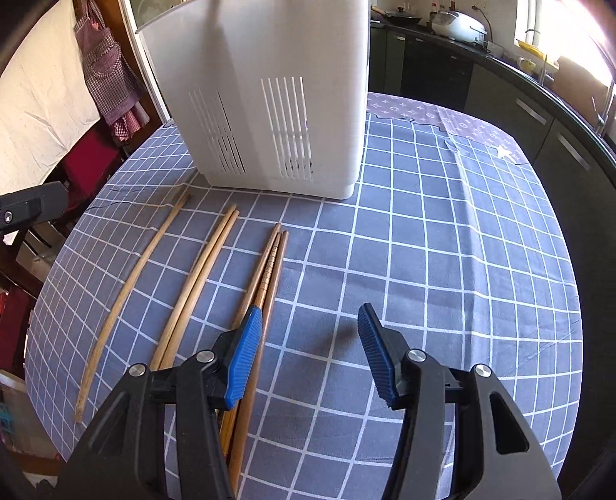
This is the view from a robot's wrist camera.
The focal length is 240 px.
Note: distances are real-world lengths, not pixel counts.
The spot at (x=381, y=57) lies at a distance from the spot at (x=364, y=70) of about 167 centimetres.
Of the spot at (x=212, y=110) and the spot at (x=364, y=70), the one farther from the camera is the spot at (x=212, y=110).
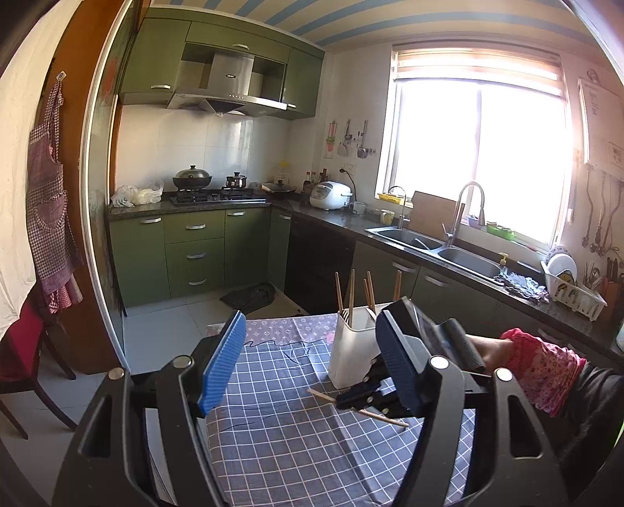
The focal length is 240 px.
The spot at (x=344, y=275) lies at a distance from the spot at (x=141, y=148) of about 189 centimetres.
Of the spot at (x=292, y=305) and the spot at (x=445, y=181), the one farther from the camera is the spot at (x=292, y=305).
